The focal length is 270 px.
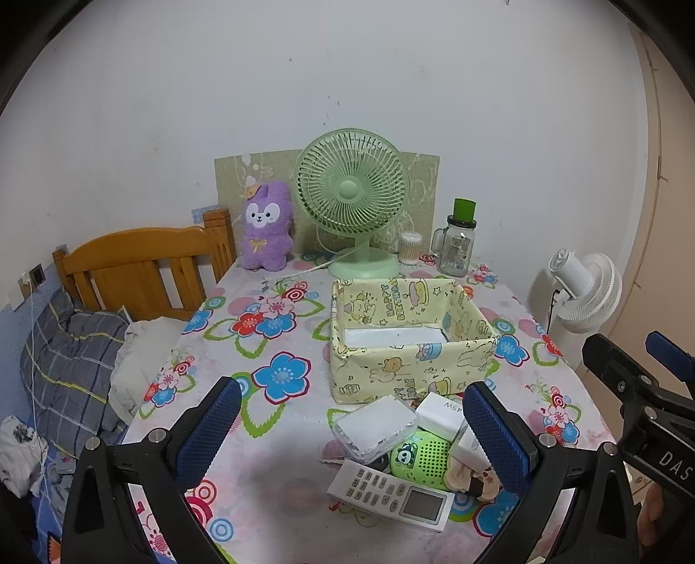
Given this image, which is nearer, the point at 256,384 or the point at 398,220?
the point at 256,384

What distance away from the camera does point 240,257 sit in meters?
0.71

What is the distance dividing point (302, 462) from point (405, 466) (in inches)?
4.42

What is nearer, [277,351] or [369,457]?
[369,457]

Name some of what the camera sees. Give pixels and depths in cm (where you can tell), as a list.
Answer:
- green desk fan (354, 204): 46.1 cm
- yellow cartoon-print box (408, 339)
- cotton-swab jar (411, 247): 65.8 cm
- white remote control (393, 495): 20.7 cm
- purple plush toy (265, 230): 59.7 cm
- clear plastic case (376, 423)

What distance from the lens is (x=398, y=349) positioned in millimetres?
273

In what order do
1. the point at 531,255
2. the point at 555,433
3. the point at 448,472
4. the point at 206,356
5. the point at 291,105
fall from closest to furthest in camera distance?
the point at 448,472, the point at 555,433, the point at 206,356, the point at 291,105, the point at 531,255

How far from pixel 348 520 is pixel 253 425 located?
6.37 inches

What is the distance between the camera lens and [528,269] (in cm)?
78.9

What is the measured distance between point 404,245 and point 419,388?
435mm

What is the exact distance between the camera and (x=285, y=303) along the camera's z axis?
52.0 cm

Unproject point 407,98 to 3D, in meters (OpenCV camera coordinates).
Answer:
(0.144, -0.518, 0.517)

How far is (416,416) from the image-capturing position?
27.0 cm

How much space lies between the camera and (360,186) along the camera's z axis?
1.437 ft

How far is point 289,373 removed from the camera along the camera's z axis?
370 millimetres

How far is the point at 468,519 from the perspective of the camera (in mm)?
188

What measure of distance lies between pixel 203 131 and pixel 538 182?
1.00 meters

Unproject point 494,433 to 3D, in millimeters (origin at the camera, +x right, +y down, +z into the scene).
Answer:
(52, 47, 78)
